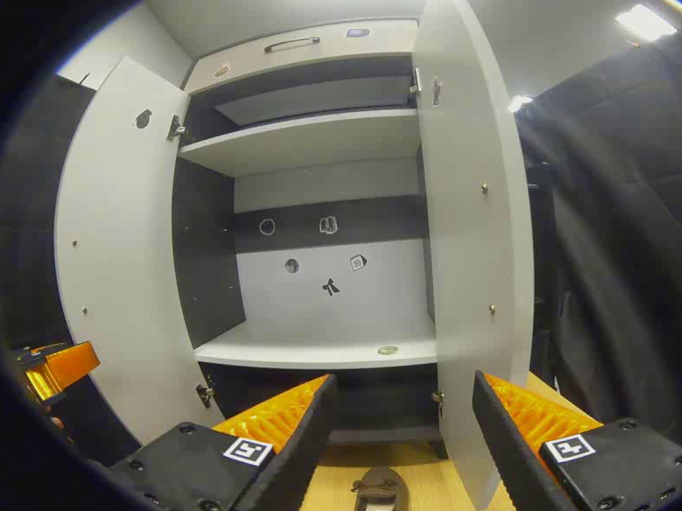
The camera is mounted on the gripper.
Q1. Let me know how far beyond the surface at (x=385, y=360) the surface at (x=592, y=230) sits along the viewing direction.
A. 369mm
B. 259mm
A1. B

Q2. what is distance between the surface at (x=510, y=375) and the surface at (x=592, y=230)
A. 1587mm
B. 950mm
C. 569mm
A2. B

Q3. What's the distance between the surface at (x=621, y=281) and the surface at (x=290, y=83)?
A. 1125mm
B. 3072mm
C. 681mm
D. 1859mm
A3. A

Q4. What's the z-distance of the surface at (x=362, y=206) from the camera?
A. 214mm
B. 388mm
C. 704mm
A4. C

